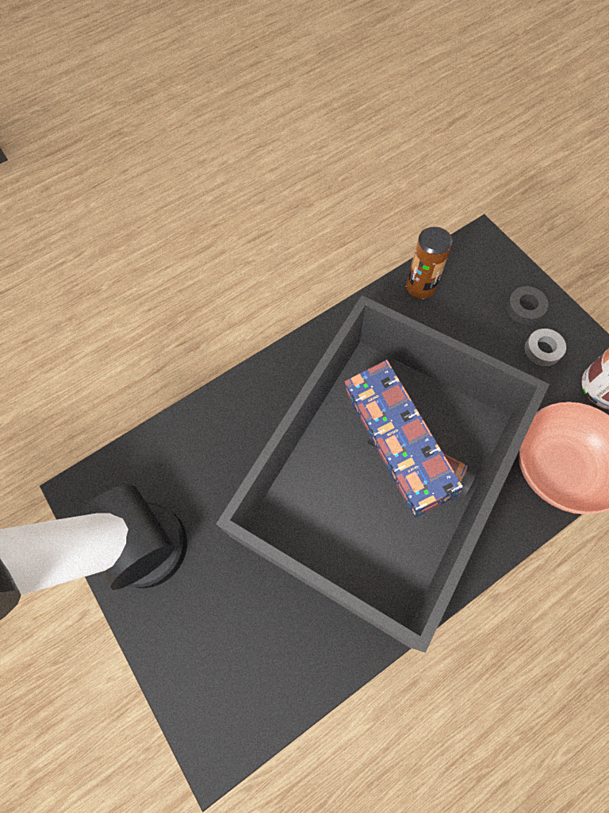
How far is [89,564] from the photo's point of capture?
0.609m

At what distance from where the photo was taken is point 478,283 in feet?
3.147

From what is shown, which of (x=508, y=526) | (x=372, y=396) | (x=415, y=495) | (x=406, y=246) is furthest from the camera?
(x=406, y=246)

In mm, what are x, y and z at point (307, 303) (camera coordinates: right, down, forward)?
(9, -336, 1748)

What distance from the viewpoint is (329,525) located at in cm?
80.5

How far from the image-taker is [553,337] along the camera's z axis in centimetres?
89.4

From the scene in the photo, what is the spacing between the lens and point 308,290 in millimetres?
1767

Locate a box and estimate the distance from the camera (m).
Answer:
(403, 439), 0.725 m

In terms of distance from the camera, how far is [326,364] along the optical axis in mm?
775

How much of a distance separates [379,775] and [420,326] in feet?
3.592

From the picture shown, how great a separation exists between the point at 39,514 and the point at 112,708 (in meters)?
0.555

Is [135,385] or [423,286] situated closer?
[423,286]

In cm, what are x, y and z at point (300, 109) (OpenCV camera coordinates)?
(-1.4, -115.0, 207.2)

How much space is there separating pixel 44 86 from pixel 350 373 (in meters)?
2.097

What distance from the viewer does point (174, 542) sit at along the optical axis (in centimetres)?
77.1

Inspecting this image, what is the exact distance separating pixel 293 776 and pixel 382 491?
0.880 metres

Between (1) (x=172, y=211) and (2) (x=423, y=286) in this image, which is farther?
(1) (x=172, y=211)

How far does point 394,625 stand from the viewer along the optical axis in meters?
0.644
